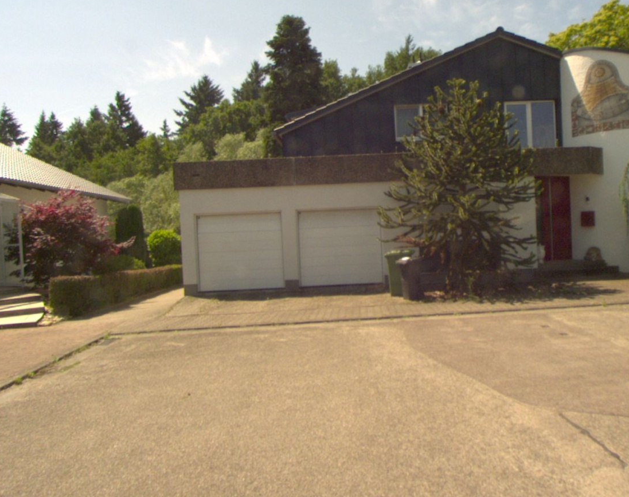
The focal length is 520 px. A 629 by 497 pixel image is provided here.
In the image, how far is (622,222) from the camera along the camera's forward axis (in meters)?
13.4

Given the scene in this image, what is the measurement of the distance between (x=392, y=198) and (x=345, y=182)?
143cm

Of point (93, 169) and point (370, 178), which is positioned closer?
point (370, 178)

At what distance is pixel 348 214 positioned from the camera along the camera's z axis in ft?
46.7

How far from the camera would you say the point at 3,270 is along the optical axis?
17056 millimetres

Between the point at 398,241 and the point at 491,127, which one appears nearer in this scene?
the point at 491,127

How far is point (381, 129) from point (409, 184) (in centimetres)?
260

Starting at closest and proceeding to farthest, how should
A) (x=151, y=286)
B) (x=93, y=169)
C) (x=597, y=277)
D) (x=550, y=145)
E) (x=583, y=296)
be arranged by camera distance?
(x=583, y=296) < (x=597, y=277) < (x=550, y=145) < (x=151, y=286) < (x=93, y=169)

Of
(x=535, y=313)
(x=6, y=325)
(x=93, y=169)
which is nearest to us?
(x=535, y=313)

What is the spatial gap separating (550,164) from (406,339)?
8.07 meters

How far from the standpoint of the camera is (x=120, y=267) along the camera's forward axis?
20734 millimetres

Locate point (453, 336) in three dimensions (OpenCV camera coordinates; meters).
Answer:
(2.29, 1.41, 8.17)

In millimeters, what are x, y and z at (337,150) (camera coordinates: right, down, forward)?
(825, -2933, 15657)

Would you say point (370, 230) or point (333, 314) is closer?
point (333, 314)

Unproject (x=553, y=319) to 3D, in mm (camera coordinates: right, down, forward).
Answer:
(4406, 1287, 9000)

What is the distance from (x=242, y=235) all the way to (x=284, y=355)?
7149 mm

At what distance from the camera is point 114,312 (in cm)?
1499

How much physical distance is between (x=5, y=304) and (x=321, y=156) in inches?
346

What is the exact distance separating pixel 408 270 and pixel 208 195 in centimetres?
606

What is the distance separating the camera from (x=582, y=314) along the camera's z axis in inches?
361

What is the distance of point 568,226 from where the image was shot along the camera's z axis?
14.7 metres

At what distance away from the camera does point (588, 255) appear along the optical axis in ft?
45.9

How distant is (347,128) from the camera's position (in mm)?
15579
